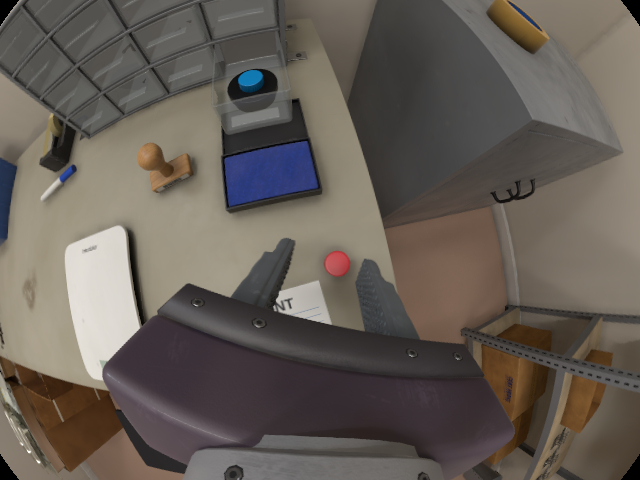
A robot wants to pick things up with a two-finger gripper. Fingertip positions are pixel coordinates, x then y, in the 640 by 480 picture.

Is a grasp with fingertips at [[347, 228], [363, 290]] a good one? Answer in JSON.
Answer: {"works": false, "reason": "slips"}

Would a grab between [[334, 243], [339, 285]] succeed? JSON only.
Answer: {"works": true}

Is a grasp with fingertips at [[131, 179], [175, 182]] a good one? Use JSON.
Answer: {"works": false, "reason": "slips"}

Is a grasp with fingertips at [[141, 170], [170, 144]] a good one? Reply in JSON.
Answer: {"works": true}

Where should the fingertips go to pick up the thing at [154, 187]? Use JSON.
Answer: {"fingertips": [[137, 178], [180, 146]]}

